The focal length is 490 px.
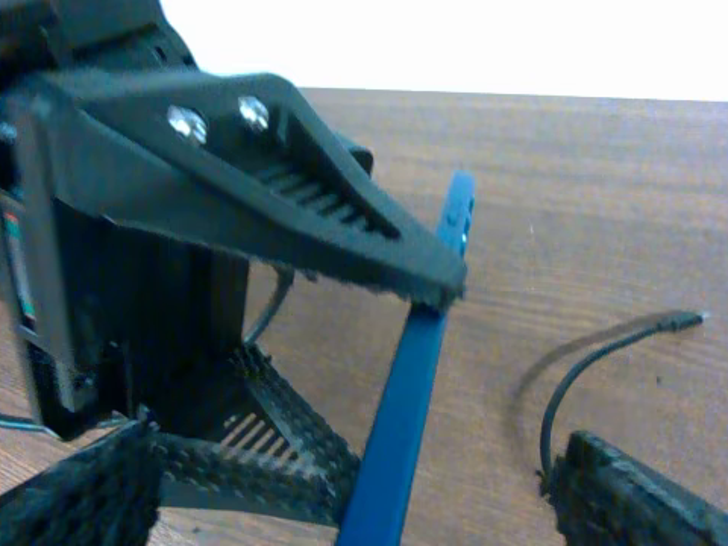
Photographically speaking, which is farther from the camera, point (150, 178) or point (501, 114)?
point (501, 114)

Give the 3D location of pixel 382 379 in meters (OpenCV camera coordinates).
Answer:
(0.011, 0.063, 0.292)

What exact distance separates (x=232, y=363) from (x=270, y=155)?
8.4 cm

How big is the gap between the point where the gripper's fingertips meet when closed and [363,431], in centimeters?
18.7

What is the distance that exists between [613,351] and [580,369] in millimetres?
22

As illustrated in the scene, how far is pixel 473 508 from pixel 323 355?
0.125m

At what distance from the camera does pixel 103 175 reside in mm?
88

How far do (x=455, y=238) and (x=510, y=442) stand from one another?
6.56 inches

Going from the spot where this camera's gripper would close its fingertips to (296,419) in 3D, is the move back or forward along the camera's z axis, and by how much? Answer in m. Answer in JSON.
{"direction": "forward", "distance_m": 0.065}

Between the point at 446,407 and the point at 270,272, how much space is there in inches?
6.64

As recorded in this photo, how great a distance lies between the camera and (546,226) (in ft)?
1.126

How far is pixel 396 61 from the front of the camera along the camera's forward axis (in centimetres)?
47.2

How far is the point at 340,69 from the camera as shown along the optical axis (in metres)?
0.502

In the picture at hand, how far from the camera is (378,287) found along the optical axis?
0.095 metres

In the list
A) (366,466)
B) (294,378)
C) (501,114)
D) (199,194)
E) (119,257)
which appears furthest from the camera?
(501,114)

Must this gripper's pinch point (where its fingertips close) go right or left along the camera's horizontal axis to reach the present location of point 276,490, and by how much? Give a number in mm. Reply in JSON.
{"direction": "left", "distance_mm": 23}

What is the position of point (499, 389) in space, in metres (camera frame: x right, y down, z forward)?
(0.075, 0.064, 0.274)

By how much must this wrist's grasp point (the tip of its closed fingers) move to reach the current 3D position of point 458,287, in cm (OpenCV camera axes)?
(1.9, -3.2, 0.2)

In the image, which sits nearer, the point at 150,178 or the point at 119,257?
the point at 150,178

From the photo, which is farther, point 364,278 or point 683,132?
point 683,132

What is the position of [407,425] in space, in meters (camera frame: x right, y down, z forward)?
(0.006, 0.022, 0.072)

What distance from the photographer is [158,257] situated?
0.132 metres

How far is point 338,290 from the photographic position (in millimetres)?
344

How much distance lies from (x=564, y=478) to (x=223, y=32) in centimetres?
55.6

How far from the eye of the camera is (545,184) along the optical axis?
0.370 metres

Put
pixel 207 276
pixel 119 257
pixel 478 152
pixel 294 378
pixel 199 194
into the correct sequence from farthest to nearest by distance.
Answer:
pixel 478 152 > pixel 294 378 > pixel 207 276 > pixel 119 257 > pixel 199 194

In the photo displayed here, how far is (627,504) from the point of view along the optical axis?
72 mm
